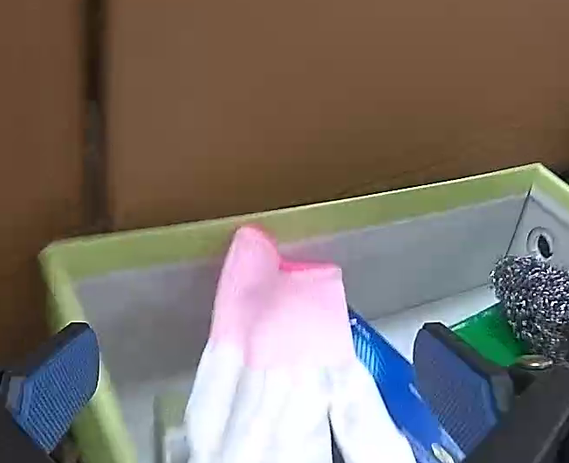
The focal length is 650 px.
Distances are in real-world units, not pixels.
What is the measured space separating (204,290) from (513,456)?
0.753 feet

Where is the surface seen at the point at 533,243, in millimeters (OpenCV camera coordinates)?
(150, 9, 373)

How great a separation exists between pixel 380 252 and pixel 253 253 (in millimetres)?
88

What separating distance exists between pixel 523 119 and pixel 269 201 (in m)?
0.235

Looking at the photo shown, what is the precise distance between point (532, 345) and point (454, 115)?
15.2cm

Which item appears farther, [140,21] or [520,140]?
[520,140]

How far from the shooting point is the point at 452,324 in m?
0.373

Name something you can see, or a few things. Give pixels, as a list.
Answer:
- steel scourer (542, 294)
- pink cuff (289, 314)

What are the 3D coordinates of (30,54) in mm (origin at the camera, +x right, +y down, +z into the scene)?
(-95, -65, 224)

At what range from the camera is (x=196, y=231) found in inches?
10.86

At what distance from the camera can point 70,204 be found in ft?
0.876

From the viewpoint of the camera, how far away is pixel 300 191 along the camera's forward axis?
0.337 m

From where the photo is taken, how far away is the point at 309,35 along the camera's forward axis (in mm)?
292

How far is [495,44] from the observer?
38.9 centimetres

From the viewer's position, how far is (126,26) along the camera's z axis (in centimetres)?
23.5

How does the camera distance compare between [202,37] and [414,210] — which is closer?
[202,37]

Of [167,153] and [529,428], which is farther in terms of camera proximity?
[167,153]

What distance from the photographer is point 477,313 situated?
1.220ft
